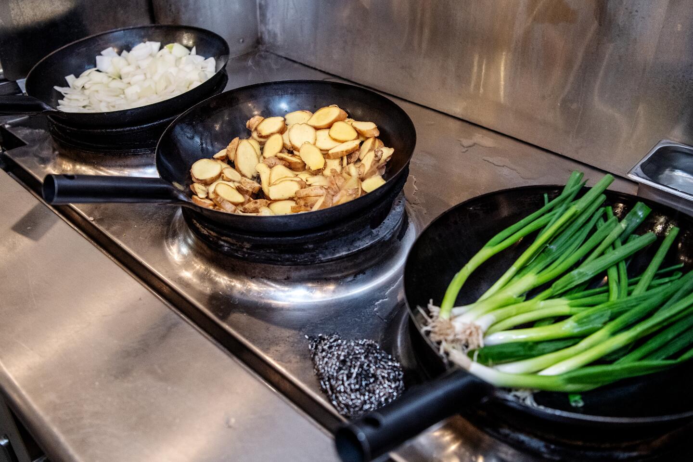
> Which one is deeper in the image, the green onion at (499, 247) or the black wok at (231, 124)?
the black wok
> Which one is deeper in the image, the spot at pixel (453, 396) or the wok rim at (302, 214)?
the wok rim at (302, 214)
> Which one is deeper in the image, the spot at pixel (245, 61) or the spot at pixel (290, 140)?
the spot at pixel (245, 61)
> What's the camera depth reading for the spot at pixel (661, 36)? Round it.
41 inches
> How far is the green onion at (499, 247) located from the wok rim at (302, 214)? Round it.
8 inches
